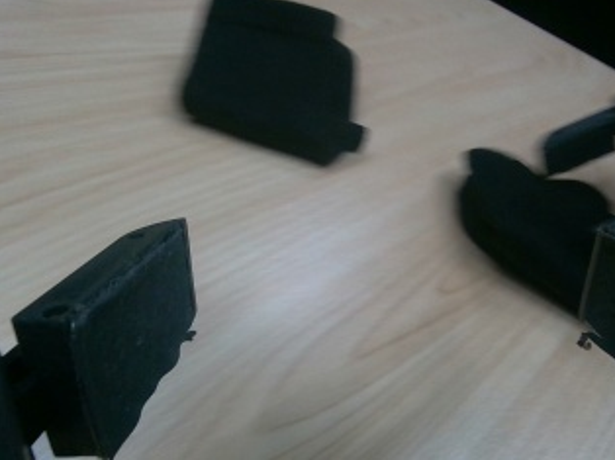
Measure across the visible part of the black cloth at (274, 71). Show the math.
True size ≈ 8.0 cm
Endpoints: (198, 47), (351, 97)
Size in the image = √((351 − 198)² + (97 − 47)²) = 161 px
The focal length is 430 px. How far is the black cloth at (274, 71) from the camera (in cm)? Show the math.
Distance = focal length × true size ÷ size in the image = 430 × 8.0 ÷ 161 = 21.4 cm
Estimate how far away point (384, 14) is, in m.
0.392
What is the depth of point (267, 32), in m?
0.220
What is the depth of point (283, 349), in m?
0.139
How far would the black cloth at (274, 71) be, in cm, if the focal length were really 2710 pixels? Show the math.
Distance = focal length × true size ÷ size in the image = 2710 × 8.0 ÷ 161 = 134.7 cm
